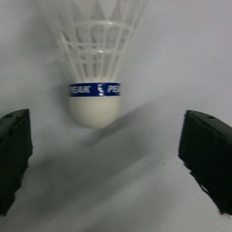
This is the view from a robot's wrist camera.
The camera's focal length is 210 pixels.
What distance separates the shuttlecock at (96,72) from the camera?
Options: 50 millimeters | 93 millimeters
93 millimeters
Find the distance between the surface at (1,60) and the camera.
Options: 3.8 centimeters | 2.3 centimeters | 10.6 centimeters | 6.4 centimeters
10.6 centimeters
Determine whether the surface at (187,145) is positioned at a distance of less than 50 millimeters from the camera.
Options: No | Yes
No
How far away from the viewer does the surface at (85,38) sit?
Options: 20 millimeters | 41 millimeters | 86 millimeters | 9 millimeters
86 millimeters
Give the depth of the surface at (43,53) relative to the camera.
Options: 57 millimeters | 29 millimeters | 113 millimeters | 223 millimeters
113 millimeters
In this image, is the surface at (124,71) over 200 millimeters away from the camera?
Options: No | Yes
No
